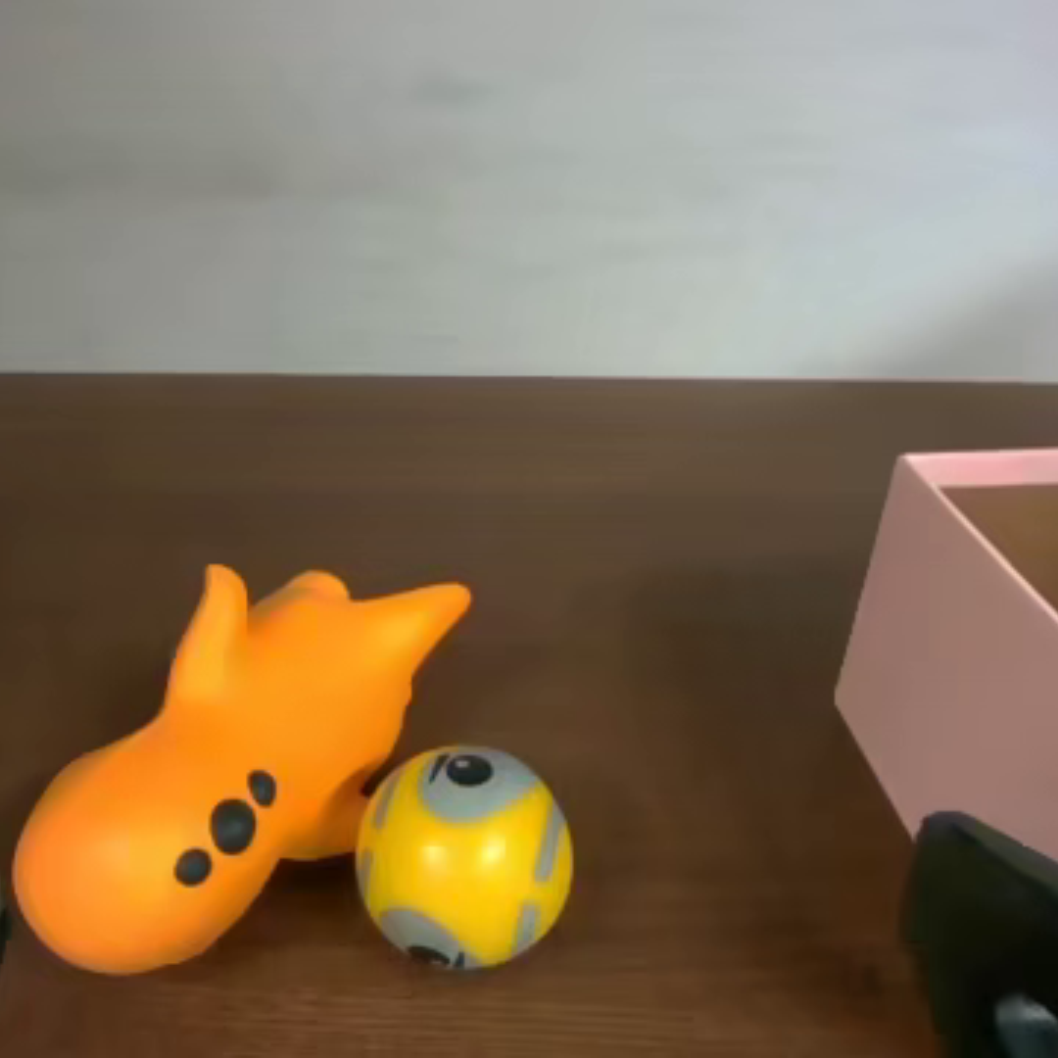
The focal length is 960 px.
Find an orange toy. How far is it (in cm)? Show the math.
Position in the image: (218, 794)
Opposite edges: (88, 968), (357, 604)
Apparent size = √((357 - 88)² + (968 - 604)²) = 453 px
Real size ≈ 12.6 cm
Distance from the camera = focal length · real size / apparent size = 960 · 12.6 / 453 = 26.7 cm
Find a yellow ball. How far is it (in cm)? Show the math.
Position in the image: (462, 850)
Opposite edges: (464, 747), (464, 968)
Apparent size = 968 - 747 = 221 px
Real size ≈ 5.5 cm
Distance from the camera = focal length · real size / apparent size = 960 · 5.5 / 221 = 23.9 cm
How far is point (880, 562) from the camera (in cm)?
31.5
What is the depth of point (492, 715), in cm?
35.0
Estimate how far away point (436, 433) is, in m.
0.547
